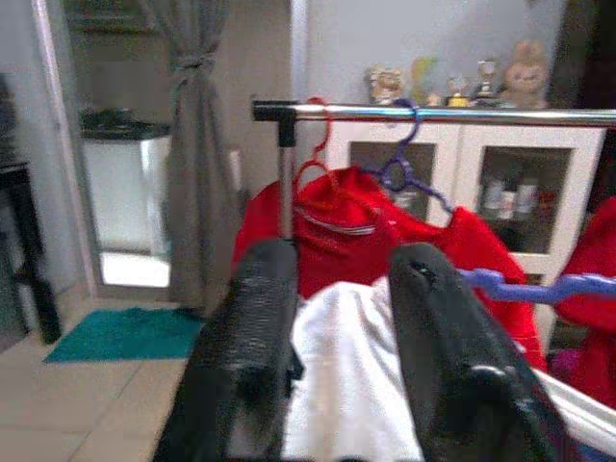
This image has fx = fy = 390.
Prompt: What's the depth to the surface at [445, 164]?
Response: 41.1 in

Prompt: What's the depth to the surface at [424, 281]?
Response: 3.0 in

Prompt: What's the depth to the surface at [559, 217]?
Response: 41.3 in

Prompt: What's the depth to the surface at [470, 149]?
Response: 40.4 in

